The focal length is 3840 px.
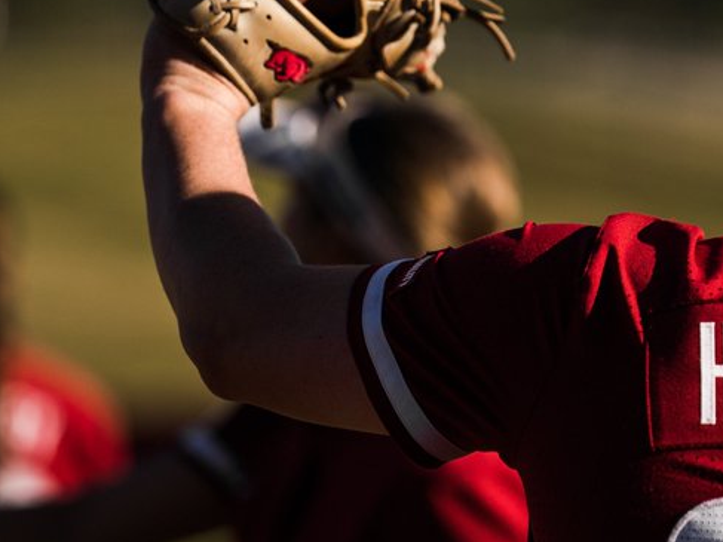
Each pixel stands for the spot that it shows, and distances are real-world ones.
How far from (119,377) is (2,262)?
125 feet

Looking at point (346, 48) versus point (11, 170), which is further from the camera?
point (11, 170)

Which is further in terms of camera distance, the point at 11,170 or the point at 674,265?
the point at 11,170

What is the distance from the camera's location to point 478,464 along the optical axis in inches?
218

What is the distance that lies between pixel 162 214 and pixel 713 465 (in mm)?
636

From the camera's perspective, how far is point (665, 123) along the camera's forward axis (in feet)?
255

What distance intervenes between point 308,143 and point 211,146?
2.53 m

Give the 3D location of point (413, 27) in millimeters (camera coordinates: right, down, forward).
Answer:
(56, -264, 4164)

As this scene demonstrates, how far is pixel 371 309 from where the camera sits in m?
3.33

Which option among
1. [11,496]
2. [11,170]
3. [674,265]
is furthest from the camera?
[11,170]

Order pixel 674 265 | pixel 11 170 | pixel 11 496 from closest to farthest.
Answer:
pixel 674 265
pixel 11 496
pixel 11 170

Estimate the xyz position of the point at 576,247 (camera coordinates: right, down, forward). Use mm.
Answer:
(185, -20, 3301)

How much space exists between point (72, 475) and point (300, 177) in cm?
445

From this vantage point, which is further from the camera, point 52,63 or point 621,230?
point 52,63

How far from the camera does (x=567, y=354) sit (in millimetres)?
3257

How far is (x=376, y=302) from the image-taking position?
333 cm

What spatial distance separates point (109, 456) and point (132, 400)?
30859 mm

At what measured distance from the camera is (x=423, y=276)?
3341 millimetres

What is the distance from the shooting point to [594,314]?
10.7ft

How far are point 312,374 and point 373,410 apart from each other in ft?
0.20

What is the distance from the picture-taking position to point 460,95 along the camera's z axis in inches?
2930

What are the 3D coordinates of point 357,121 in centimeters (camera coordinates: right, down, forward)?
(-1, -24, 618)

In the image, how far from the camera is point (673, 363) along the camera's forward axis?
322 centimetres
